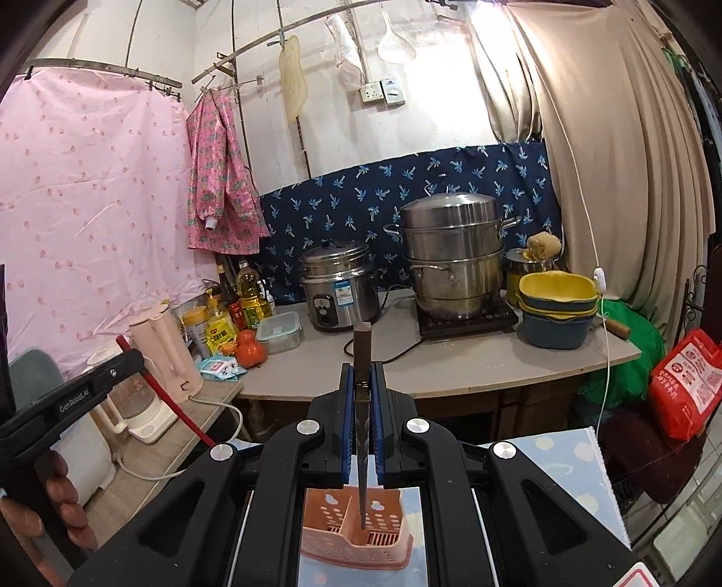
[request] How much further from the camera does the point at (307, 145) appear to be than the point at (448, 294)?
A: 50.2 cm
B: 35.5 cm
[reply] B
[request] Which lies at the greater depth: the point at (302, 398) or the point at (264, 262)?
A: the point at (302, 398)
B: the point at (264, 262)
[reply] B
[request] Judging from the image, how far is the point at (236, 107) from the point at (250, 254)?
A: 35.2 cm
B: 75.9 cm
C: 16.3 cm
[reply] B
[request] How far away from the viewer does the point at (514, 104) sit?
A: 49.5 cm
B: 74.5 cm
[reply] B
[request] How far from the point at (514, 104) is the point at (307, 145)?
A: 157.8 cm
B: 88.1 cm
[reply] B
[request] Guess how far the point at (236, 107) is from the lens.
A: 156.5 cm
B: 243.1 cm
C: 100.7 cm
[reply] C
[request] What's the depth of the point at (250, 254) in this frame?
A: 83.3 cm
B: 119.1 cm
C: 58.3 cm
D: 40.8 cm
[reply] B
